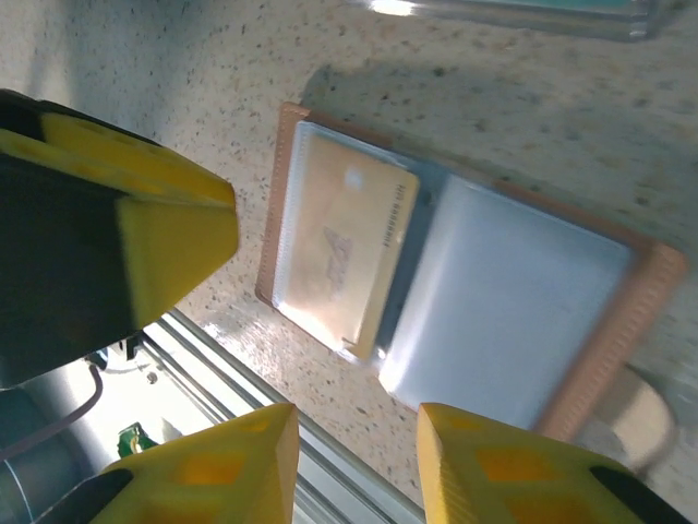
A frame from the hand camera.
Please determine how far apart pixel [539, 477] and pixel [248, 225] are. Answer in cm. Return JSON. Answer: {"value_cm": 20}
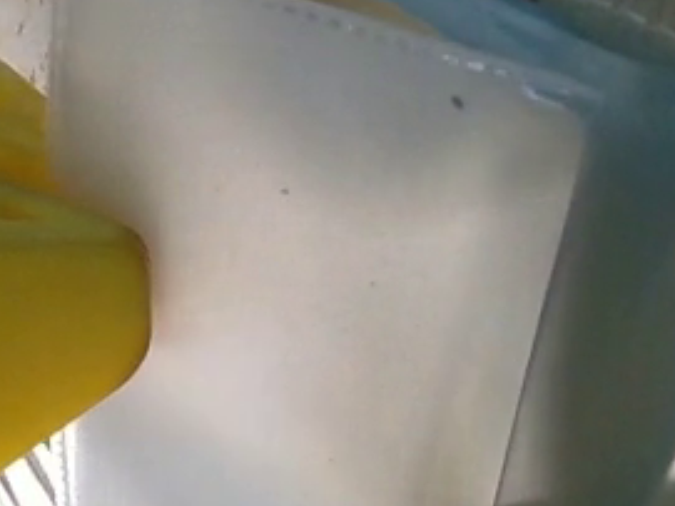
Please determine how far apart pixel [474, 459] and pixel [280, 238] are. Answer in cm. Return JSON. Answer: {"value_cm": 3}
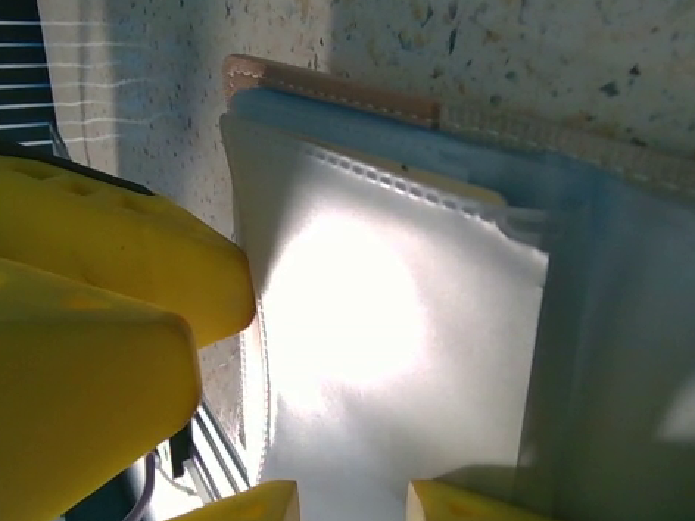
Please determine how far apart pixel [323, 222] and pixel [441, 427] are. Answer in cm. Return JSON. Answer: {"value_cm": 4}
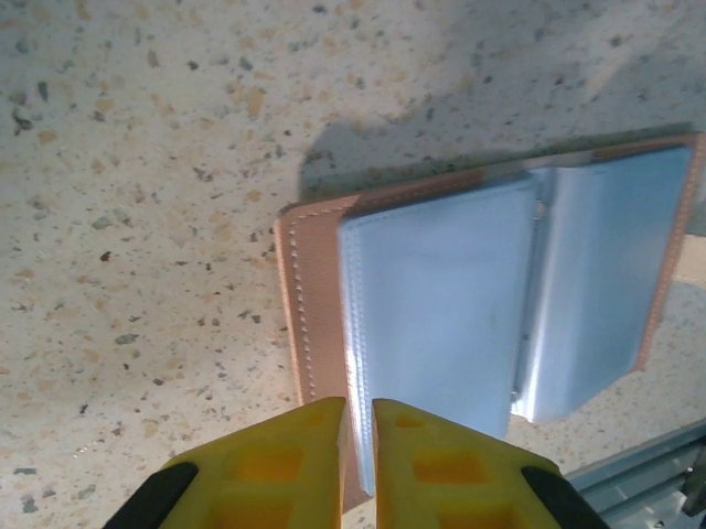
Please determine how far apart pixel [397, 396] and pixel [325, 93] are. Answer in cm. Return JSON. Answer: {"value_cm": 8}
